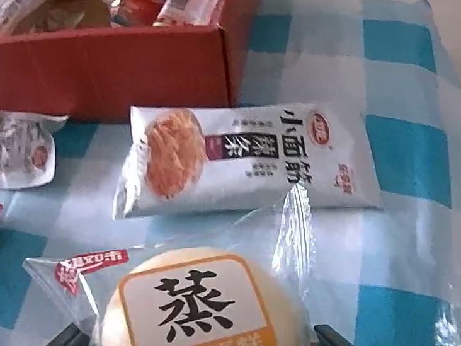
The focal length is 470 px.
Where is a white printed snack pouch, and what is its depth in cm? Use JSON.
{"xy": [189, 158], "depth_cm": 24.2}
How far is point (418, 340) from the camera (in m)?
0.200
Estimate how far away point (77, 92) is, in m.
0.276
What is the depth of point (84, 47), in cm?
24.5
